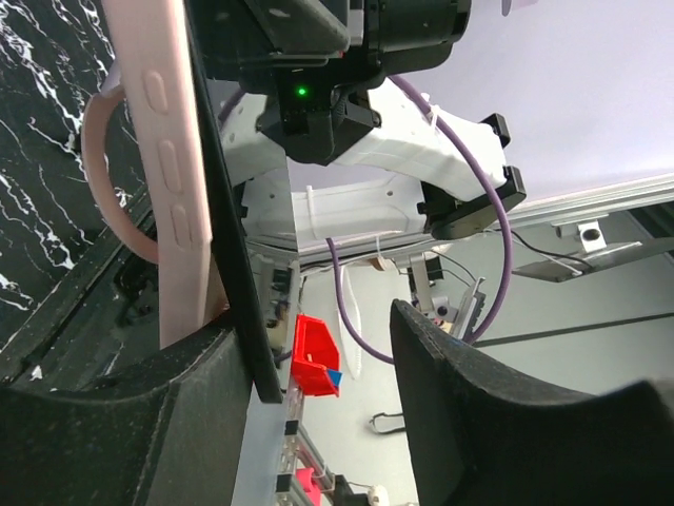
Which is more close to camera, the spot at pixel 99,77 or the spot at pixel 467,425? -> spot at pixel 467,425
Please tell me the depth of the spot at pixel 513,338 as seen from the camera. Answer in centimeters. Just the number. -> 286.6
Between the spot at pixel 440,238 and the spot at pixel 388,412, which is at greater depth? -> spot at pixel 388,412
Is the spot at pixel 424,129 or the spot at pixel 494,168 the nearer one? -> spot at pixel 424,129
Report the point-to-point distance between the spot at pixel 494,168 and the spot at pixel 99,77. Answer in centimeters. Just the number. -> 45.8
